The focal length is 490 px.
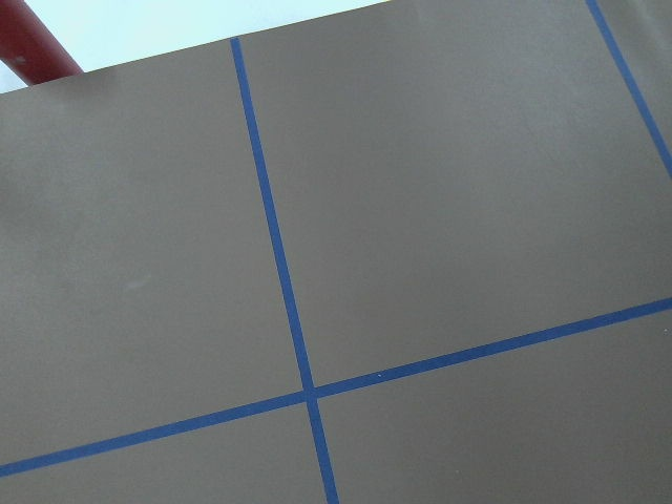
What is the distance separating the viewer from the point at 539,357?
0.45 meters

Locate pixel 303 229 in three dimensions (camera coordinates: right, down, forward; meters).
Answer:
(-0.032, -0.025, 0.493)

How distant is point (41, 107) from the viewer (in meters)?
0.55

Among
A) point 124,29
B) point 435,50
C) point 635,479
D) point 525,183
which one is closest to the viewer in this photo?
point 635,479

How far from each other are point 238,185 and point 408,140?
18.5 cm

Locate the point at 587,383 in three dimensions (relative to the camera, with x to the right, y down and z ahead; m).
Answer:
(0.228, 0.118, 0.442)

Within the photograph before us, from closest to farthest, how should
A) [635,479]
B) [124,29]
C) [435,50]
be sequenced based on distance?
1. [635,479]
2. [435,50]
3. [124,29]

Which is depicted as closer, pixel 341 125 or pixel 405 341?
pixel 405 341

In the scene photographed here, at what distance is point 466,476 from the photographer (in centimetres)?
42.7

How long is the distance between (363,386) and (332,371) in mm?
32

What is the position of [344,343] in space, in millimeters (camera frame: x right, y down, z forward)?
(8, 85, 461)

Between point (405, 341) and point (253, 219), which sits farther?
point (253, 219)

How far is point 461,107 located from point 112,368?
44.1 cm

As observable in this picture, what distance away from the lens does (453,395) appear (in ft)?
1.46

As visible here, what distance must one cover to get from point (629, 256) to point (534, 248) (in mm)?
90

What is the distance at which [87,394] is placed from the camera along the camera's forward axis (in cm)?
46.1

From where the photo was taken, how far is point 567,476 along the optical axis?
0.42 meters

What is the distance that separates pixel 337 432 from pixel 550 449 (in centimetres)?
18.9

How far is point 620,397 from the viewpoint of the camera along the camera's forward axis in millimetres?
437

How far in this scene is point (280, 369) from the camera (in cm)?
45.8

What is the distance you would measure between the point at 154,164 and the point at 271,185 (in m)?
0.13

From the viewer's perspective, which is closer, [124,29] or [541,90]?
[541,90]

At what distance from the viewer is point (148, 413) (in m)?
0.45
